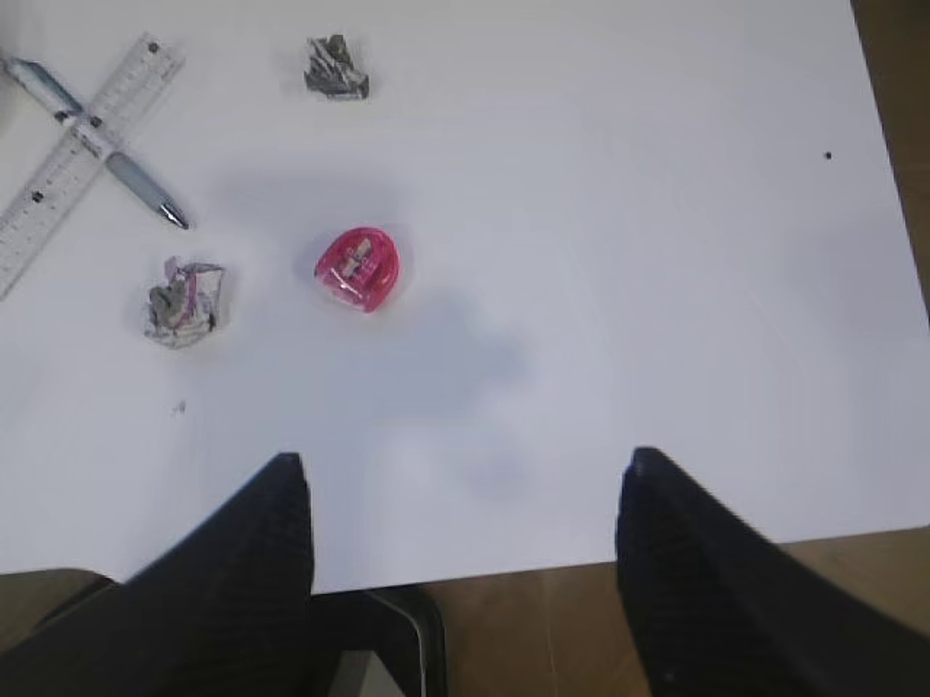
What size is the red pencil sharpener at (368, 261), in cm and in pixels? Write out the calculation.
Real size: about 4.0 cm
Endpoints: (333, 296), (390, 240)
Size in pixels = sqrt((390 - 333)^2 + (296 - 240)^2) = 80 px
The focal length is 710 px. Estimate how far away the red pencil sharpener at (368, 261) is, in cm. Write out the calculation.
Distance from the camera = focal length * real size / size in pixels = 710 * 4.0 / 80 = 35.5 cm
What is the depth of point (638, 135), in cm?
39.2
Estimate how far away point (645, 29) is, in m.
0.41
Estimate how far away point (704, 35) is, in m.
0.41
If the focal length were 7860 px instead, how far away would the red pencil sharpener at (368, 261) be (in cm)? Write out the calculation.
Distance from the camera = focal length * real size / size in pixels = 7860 * 4.0 / 80 = 393.0 cm
